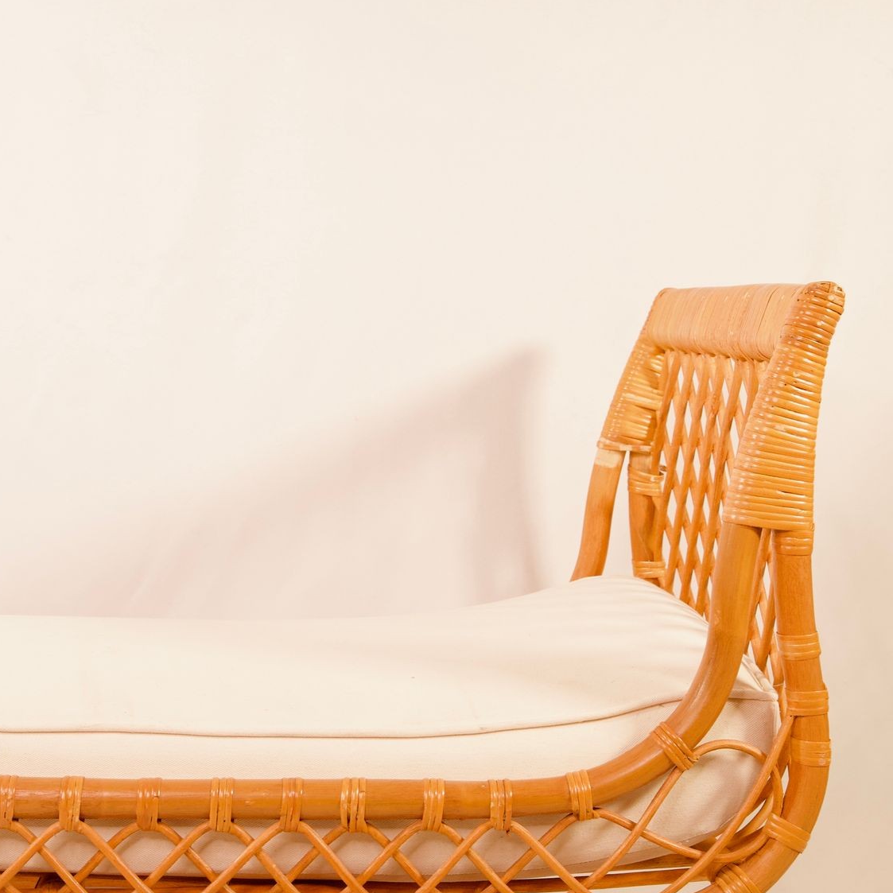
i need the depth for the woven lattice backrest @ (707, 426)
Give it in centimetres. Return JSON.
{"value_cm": 204.7}

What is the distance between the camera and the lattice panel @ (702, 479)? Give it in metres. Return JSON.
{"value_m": 2.059}

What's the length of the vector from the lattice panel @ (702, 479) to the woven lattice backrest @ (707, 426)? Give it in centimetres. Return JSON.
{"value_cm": 4.8}

